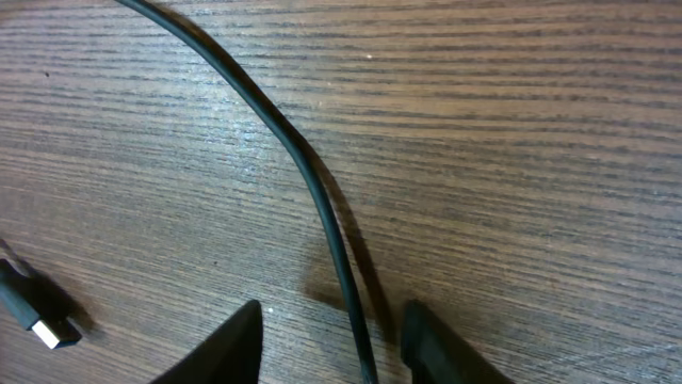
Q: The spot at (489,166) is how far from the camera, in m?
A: 0.086 meters
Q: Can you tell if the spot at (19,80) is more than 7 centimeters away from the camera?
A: yes
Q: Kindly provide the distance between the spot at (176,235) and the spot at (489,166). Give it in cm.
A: 10.1 centimeters
